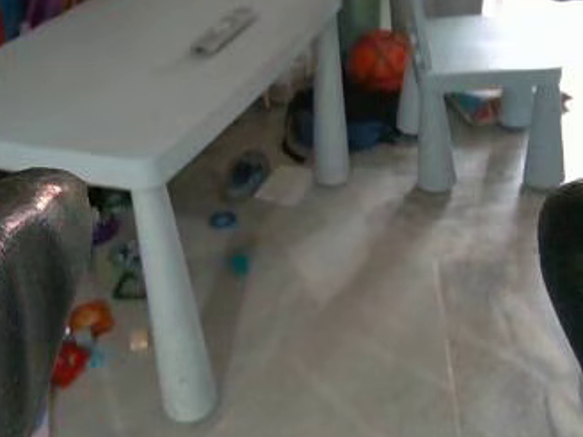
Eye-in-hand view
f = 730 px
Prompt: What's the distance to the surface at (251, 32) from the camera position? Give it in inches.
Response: The depth is 44.7 inches.

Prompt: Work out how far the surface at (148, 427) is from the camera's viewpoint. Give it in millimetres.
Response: Estimated at 1045 millimetres.

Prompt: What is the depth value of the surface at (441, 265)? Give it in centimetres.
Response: Its depth is about 125.1 centimetres.

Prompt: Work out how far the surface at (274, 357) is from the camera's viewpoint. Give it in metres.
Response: 1.119 metres, roughly.

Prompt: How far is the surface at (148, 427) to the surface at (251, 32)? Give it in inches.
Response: Somewhere around 24.7 inches.

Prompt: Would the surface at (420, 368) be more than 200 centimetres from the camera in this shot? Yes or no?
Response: no

